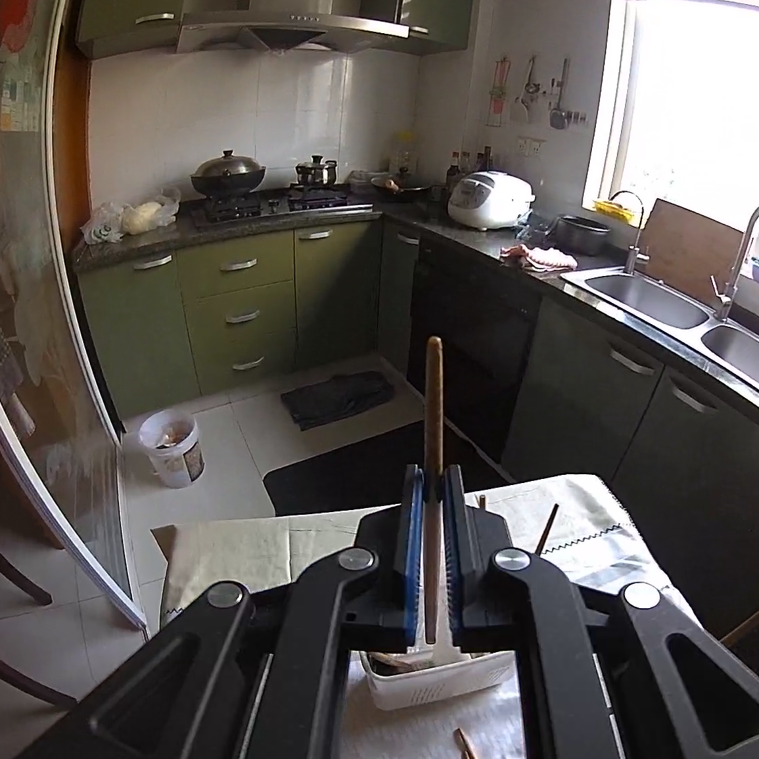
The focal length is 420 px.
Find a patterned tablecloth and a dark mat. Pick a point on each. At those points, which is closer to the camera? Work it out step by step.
Patterned tablecloth: pixel (243, 551), depth: about 42.4 cm
Dark mat: pixel (335, 398), depth: about 181.0 cm
Compare the depths: 42.4 < 181.0
Closer to the camera: patterned tablecloth
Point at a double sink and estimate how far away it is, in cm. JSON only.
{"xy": [699, 316], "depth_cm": 106.3}
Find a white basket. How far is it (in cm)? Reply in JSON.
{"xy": [438, 679], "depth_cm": 23.3}
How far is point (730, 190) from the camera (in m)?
1.064
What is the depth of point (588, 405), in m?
1.065
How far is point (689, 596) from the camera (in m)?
0.869
